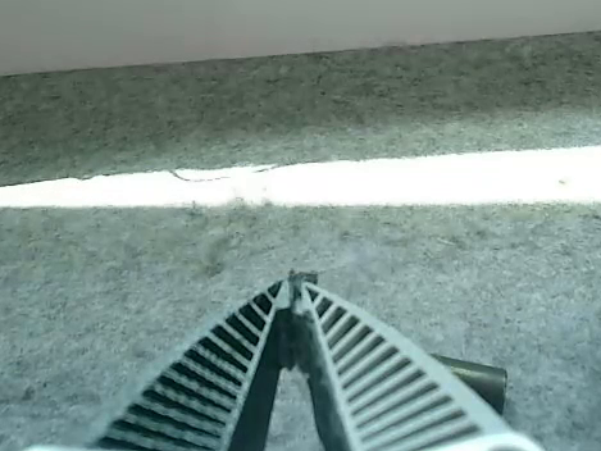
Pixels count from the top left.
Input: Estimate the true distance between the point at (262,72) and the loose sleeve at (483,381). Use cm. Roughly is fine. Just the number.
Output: 30
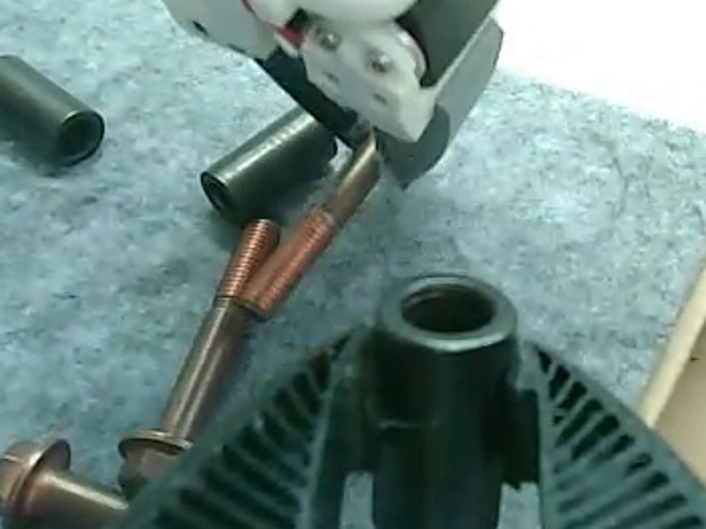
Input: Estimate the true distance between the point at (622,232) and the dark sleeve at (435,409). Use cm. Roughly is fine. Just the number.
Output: 15
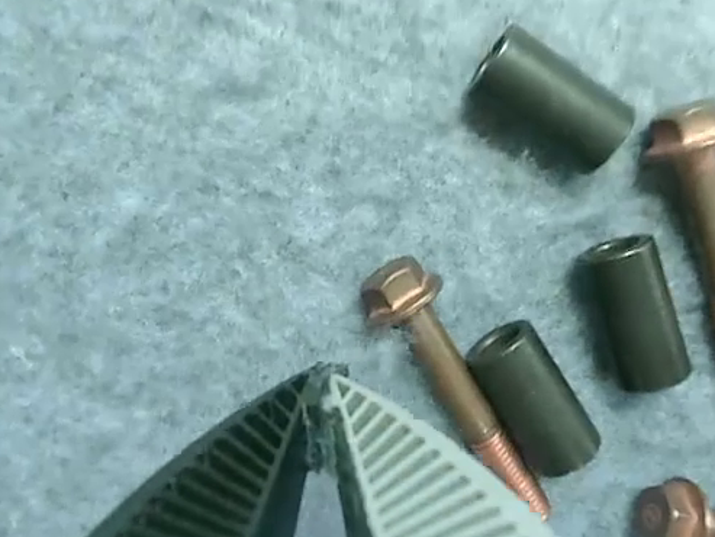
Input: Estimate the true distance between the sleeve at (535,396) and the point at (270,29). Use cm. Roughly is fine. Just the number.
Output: 10
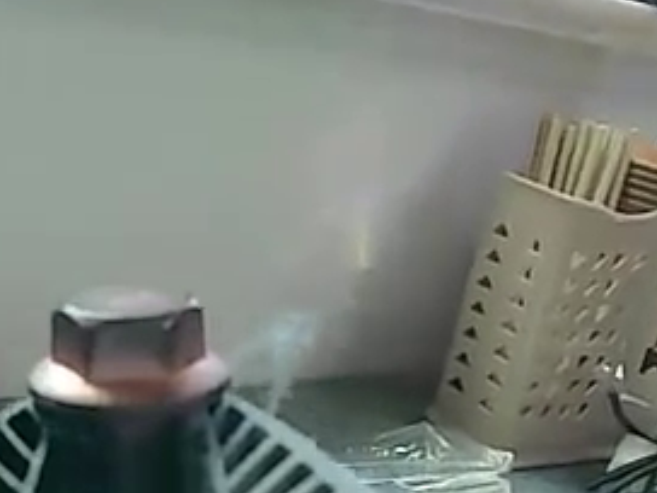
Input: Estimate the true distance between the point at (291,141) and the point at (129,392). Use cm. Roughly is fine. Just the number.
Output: 51
